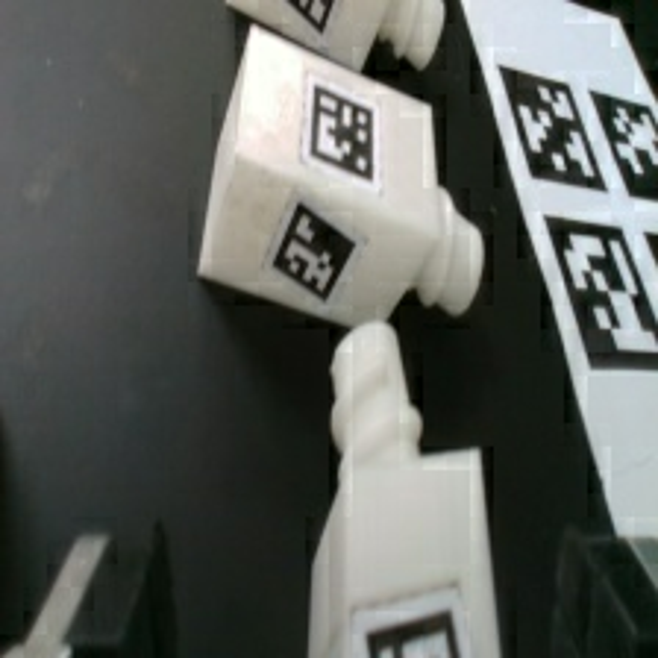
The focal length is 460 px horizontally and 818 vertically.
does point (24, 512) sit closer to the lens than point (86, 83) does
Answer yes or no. Yes
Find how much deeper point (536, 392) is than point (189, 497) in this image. Just about 0.050m.
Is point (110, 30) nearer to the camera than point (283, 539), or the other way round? Should be point (283, 539).
